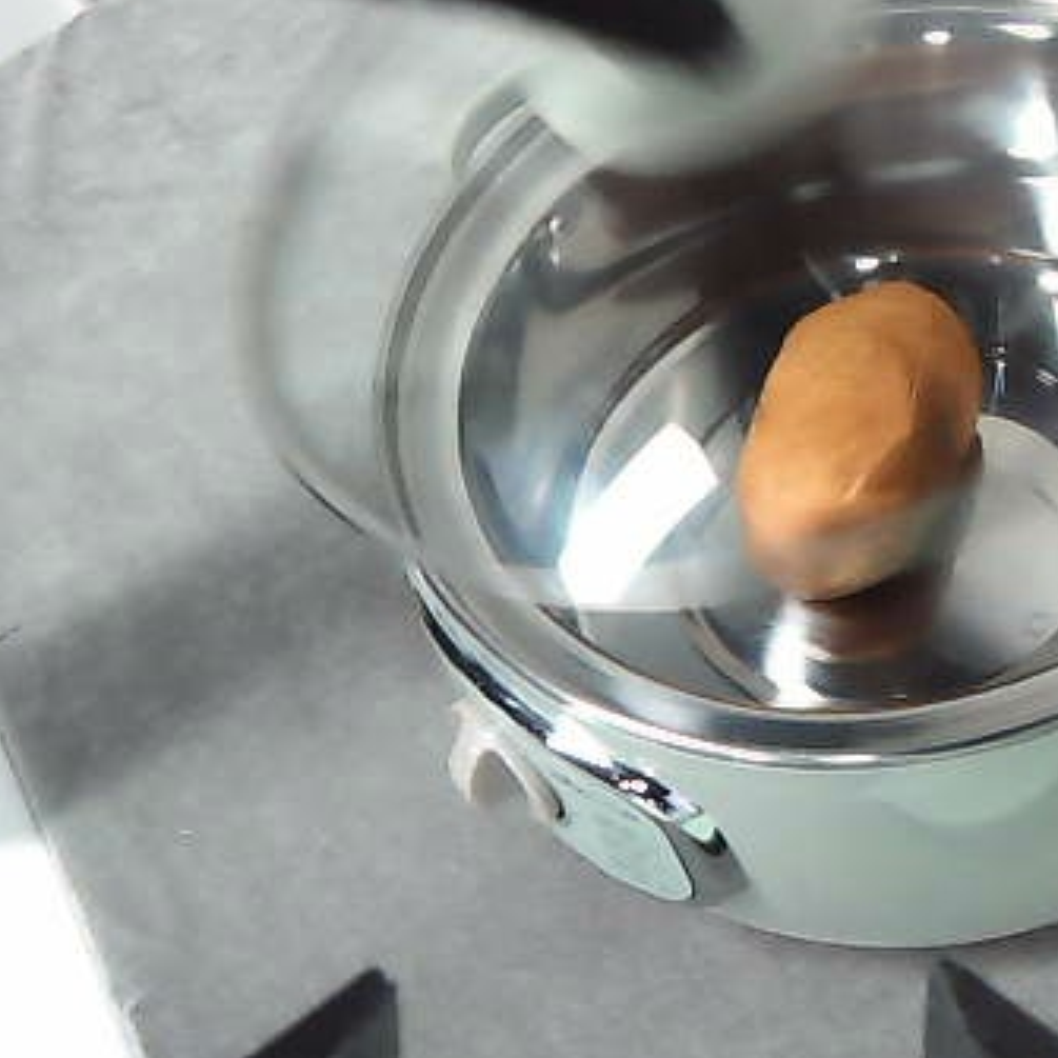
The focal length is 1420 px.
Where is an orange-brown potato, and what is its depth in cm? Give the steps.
Pixel: (857, 453)
Edge pixels: (808, 597), (912, 286)
Size in pixels = √((912 - 808)² + (597 - 286)²) = 328 px
Actual size ≈ 8.7 cm
Depth = focal length × actual size / size in pixels = 1420 × 8.7 / 328 = 37.7 cm
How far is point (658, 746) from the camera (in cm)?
30.3
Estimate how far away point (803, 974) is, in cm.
40.3
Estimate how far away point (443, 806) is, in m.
0.46
